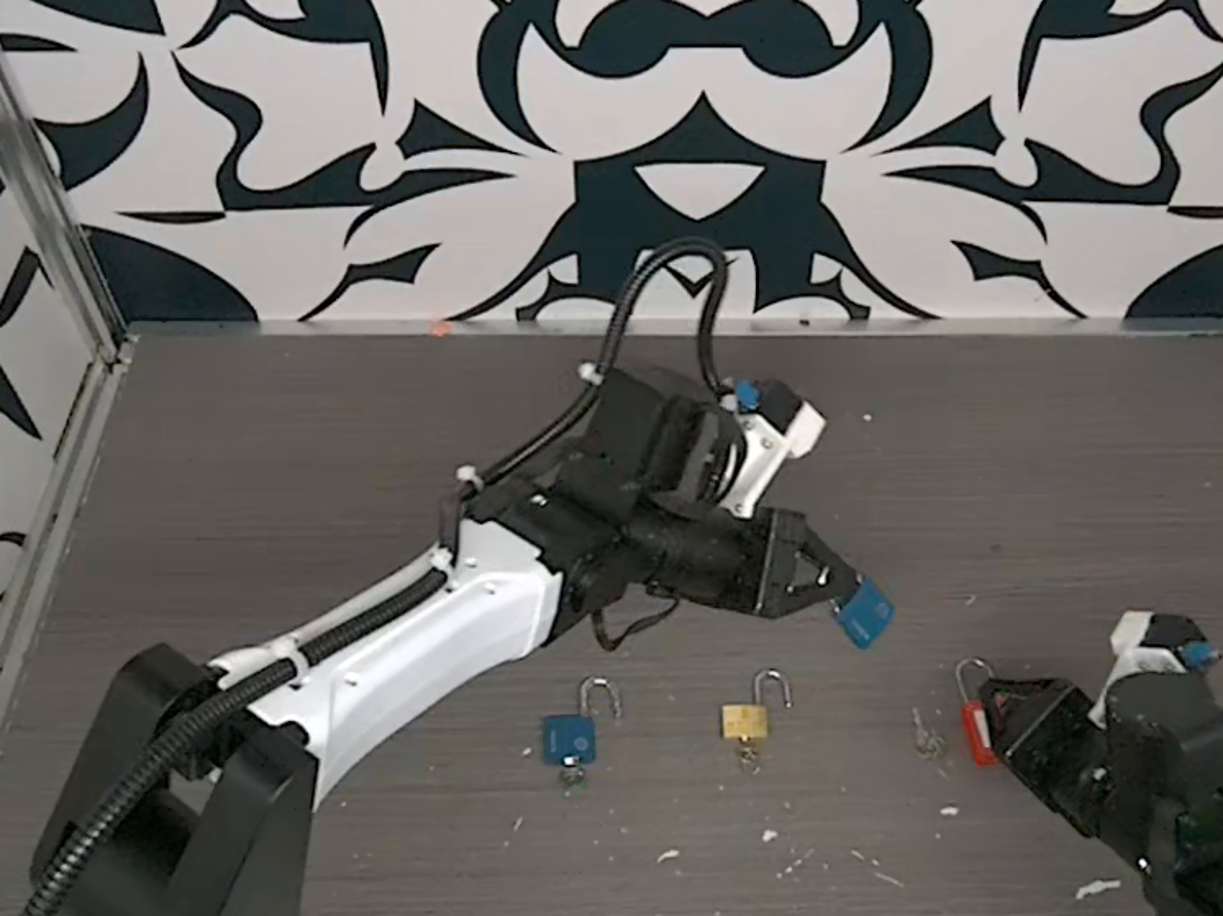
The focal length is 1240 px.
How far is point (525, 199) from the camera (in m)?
1.170
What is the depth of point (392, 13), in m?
1.027
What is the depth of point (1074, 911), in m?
0.882
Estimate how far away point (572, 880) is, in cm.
89.7
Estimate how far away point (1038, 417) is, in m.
1.218
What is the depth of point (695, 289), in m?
1.263
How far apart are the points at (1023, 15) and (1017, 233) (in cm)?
24.2
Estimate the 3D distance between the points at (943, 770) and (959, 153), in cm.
55.7
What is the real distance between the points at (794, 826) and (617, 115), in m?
0.622
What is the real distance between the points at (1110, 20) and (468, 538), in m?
0.747
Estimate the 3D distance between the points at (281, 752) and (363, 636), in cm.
7.9
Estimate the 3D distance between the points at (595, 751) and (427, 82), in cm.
58.7
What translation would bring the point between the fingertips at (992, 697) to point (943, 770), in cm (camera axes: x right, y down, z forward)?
-1.9, 6.8, 6.3
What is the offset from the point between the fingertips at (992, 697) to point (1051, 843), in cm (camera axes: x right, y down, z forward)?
5.2, 11.3, 3.0
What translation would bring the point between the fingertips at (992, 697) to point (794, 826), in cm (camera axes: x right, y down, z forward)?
-13.6, 10.4, 4.0
